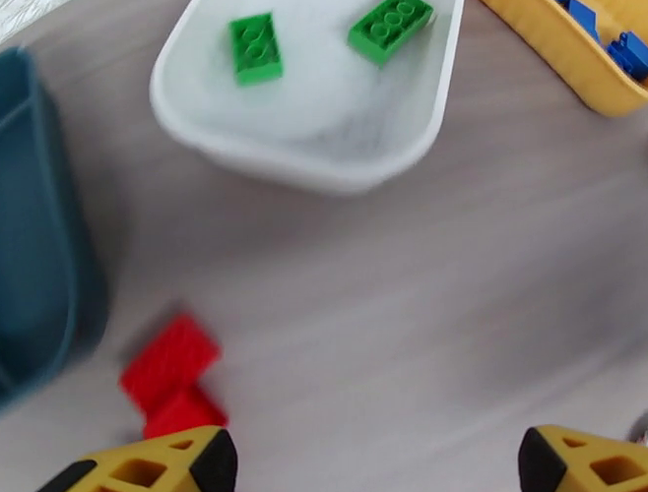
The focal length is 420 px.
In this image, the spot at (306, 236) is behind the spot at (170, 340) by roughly 3.6 cm.
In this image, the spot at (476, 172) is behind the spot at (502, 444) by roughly 3.6 cm.
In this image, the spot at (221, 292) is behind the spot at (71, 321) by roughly 6.4 cm.
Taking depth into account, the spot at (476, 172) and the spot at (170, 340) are 22.1 cm apart.
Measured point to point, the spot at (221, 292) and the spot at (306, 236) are 6.2 cm apart.
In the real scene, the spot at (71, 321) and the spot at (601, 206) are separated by 36.6 cm, point to point.
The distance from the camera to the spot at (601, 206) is 27.1 cm.
